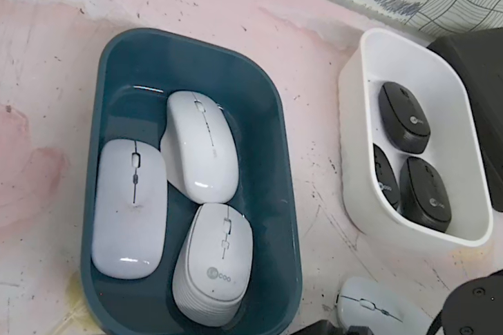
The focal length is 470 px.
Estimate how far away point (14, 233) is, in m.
0.345
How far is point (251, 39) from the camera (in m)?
0.547
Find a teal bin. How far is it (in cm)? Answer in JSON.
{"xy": [155, 62], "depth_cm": 42.2}
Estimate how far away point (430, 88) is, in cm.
60.5
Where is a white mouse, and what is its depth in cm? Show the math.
Location: (132, 175)
Edge pixels: (124, 278), (136, 141)
Size in pixels = √((136 - 124)² + (278 - 141)²) = 138 px
Physical size ≈ 10.7 cm
Distance = focal length × physical size / size in pixels = 470 × 10.7 / 138 = 36.4 cm
